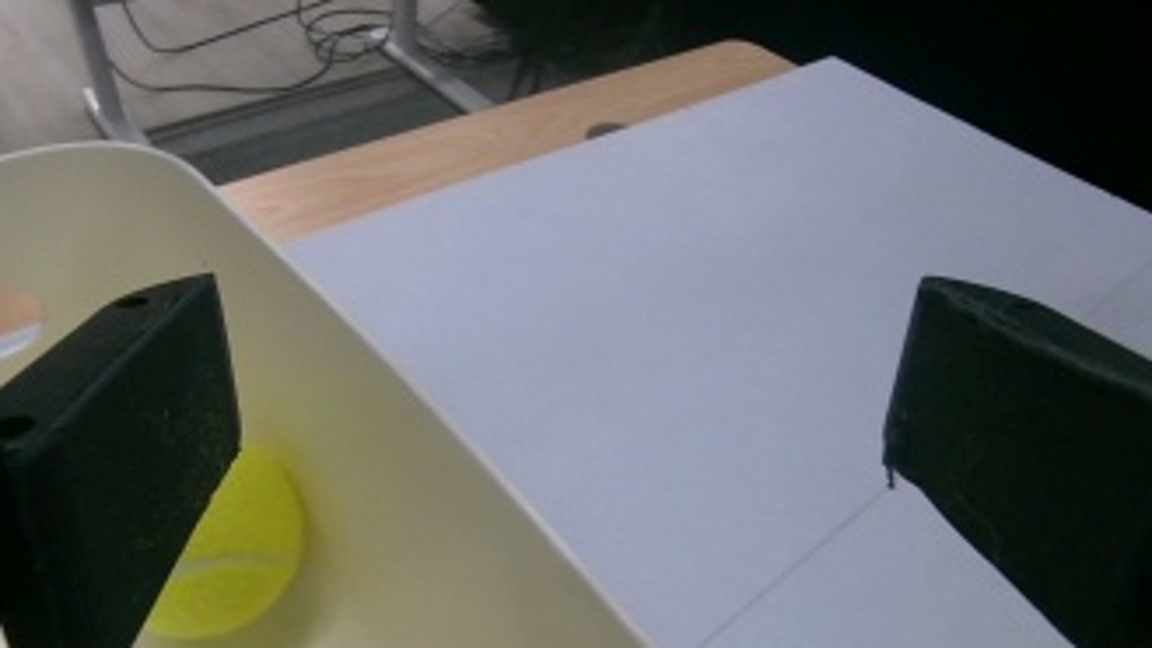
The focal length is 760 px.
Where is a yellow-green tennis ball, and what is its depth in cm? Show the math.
Position in the image: (243, 548)
Edge pixels: (201, 634), (286, 473)
Apparent size = sqrt((286 - 201)^2 + (634 - 473)^2) = 182 px
Actual size ≈ 5.5 cm
Depth = focal length * actual size / apparent size = 760 * 5.5 / 182 = 23.0 cm
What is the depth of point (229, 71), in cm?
194.4
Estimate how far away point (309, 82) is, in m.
1.950
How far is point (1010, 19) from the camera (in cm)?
105.1
